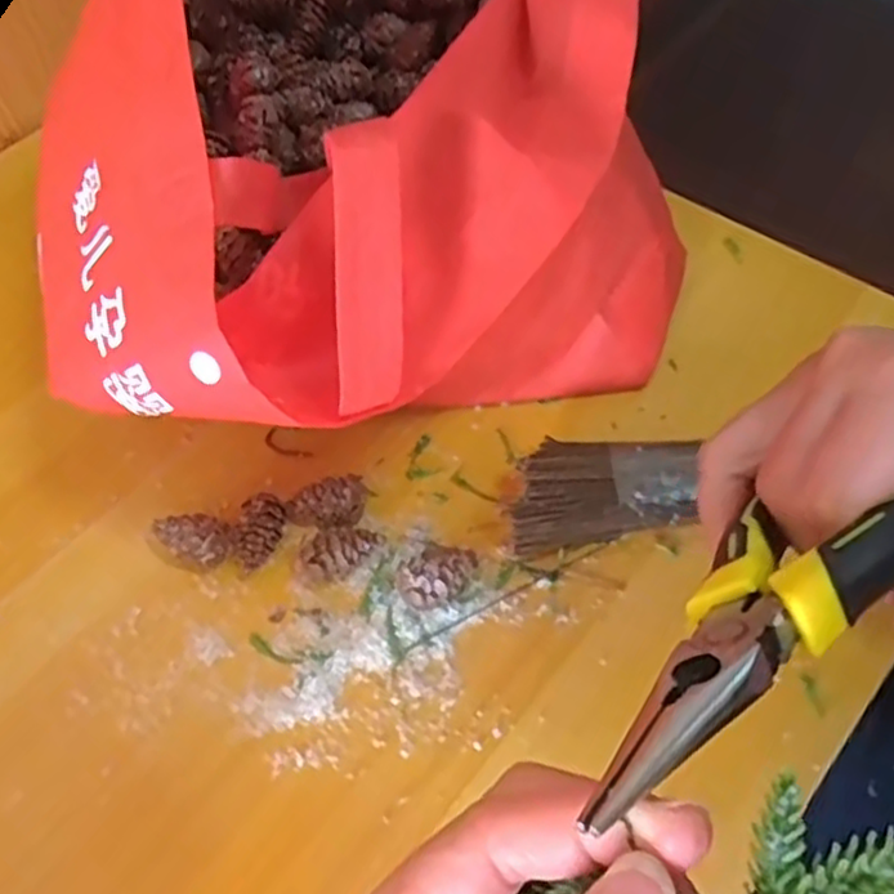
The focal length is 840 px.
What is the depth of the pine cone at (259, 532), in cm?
38.1
